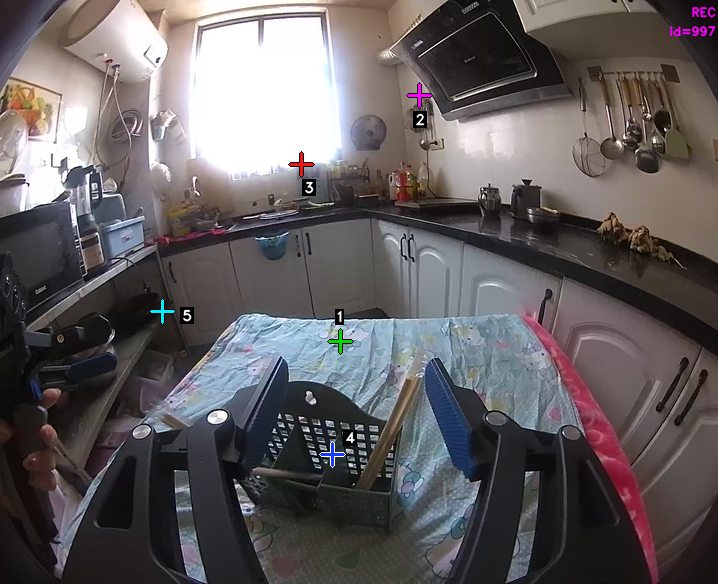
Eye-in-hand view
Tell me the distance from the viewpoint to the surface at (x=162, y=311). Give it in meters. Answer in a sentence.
The distance between the lens and the surface at (x=162, y=311) is 1.19 m.
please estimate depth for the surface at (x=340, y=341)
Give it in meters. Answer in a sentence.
Measured from the camera, the surface at (x=340, y=341) is 0.59 m away.
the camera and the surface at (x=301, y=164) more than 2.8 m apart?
Nope
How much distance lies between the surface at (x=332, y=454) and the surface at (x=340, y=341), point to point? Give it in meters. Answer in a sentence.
Measured in 3D, the distance from the surface at (x=332, y=454) to the surface at (x=340, y=341) is 0.37 m.
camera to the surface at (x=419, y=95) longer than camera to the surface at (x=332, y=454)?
Yep
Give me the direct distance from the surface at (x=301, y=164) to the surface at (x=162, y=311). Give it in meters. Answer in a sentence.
Going straight from the surface at (x=301, y=164) to the surface at (x=162, y=311) covers 1.38 m.
